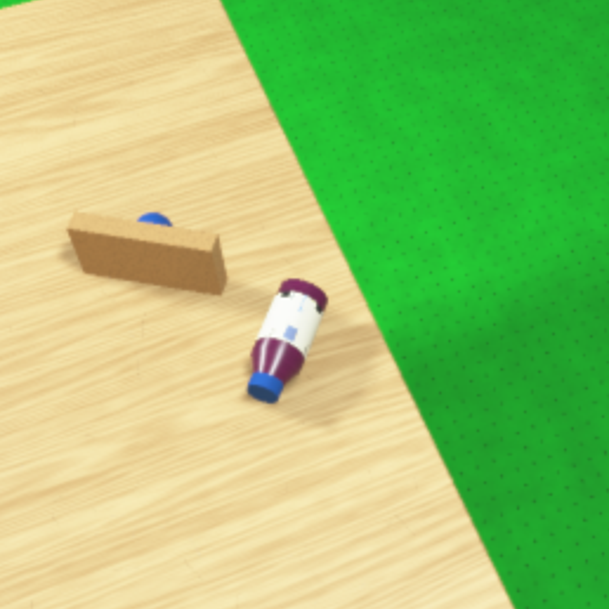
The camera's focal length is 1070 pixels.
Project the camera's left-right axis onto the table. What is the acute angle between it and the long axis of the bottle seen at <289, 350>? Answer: 71°
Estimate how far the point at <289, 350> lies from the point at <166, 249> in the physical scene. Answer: 15.0 centimetres
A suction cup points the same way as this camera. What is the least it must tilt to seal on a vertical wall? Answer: 57°
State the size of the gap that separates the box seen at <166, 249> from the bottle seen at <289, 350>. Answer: 5.7 centimetres
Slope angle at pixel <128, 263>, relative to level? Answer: 90°
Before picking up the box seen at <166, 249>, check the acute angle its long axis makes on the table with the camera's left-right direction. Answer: 14°
